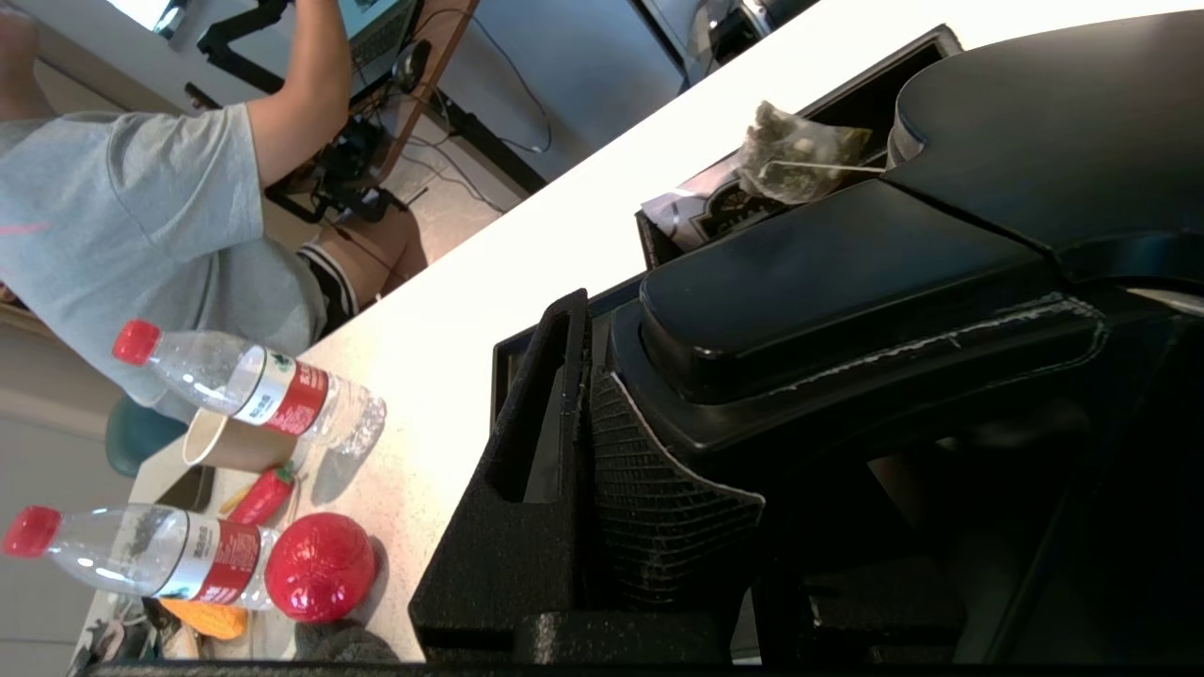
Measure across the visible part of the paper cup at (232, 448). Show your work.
True span ≈ 10.1 cm
Endpoints: (186, 435), (286, 464)
Span in pixels = √((286 - 186)² + (464 - 435)²) = 104 px
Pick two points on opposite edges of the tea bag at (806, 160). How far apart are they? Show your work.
True span ≈ 4.8 cm
Endpoints: (743, 143), (850, 173)
Span in pixels = √((850 - 743)² + (173 - 143)²) = 111 px
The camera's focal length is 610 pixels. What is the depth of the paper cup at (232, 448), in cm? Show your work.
Depth = focal length · true span / span in pixels = 610 · 10.1 / 104 = 59.2 cm
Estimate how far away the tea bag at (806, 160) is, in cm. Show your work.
Depth = focal length · true span / span in pixels = 610 · 4.8 / 111 = 26.4 cm
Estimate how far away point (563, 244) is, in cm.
52.4
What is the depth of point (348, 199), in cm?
110.6
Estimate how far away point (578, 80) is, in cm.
173.6
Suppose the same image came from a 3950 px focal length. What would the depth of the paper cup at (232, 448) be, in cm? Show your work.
Depth = focal length · true span / span in pixels = 3950 · 10.1 / 104 = 383.6 cm
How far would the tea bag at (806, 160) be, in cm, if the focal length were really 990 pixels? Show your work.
Depth = focal length · true span / span in pixels = 990 · 4.8 / 111 = 42.8 cm
